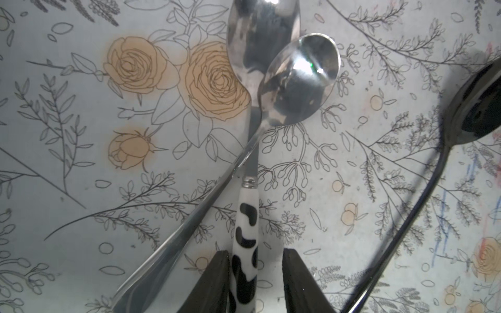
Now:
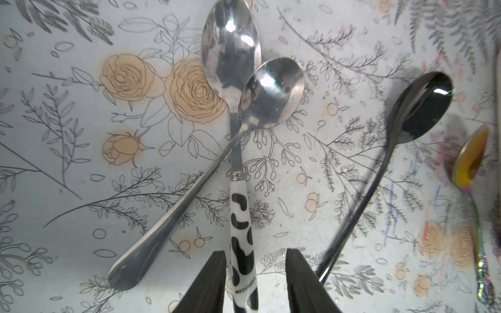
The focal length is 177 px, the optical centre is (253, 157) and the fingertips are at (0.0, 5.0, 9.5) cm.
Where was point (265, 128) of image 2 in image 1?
[294, 126]
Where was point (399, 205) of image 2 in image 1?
[451, 219]
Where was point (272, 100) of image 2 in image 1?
[299, 89]
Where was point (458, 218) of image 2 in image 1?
out of view
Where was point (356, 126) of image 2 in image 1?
[404, 124]
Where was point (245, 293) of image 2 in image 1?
out of view
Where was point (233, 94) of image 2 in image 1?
[257, 81]
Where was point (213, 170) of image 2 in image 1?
[229, 176]
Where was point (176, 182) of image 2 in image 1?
[192, 190]
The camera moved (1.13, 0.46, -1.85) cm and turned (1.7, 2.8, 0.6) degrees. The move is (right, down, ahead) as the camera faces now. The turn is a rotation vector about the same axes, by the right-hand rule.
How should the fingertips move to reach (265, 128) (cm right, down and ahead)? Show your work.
Same point in image 1: (294, 126)
Lens distortion: small
Without the rotation = (294, 126) rotated by (-1.7, -2.8, -0.6) degrees = (285, 131)
Disparity in x = 285 − 265 = 20 px
Pixels from centre = 285 − 253 = 32 px
Depth = (focal length × move right − pixels from centre × move ahead) ÷ disparity = (177 × 1.13 − 32 × (-1.85)) ÷ 20 = (200.01 − (-59.2)) ÷ 20 = 259.21 ÷ 20 = 13.0 cm
Right of the camera = (x − centre x) × depth ÷ focal length = (265 − 253) × 13.0 ÷ 177 = 0.9 cm
Down from the camera = (y − centre y) × depth ÷ focal length = (128 − 157) × 13.0 ÷ 177 = -2.1 cm
From the fingertips = (right, down, depth) − fingertips = (0.9, -2.1, 13.0) − (0.0, 5.0, 9.5) = (0.9, -7.1, 3.5) cm
Between the fingers? no
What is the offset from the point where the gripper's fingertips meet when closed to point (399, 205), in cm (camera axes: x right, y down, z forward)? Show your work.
Same point in image 1: (451, 219)
Lens distortion: small
Without the rotation = (451, 219) rotated by (-1.7, -2.8, -0.6) degrees = (435, 220)
Disparity in x = 435 − 399 = 36 px
Pixels from centre = 435 − 253 = 182 px
Depth = (focal length × move right − pixels from centre × move ahead) ÷ disparity = (177 × 1.13 − 182 × (-1.85)) ÷ 36 = (200.01 − (-336.7)) ÷ 36 = 536.71 ÷ 36 = 14.9 cm
Right of the camera ≈ 12.3 cm
Down from the camera ≈ 3.8 cm
From the fingertips = (right, down, depth) − fingertips = (12.3, 3.8, 14.9) − (0.0, 5.0, 9.5) = (12.3, -1.2, 5.4) cm
Between the fingers? no
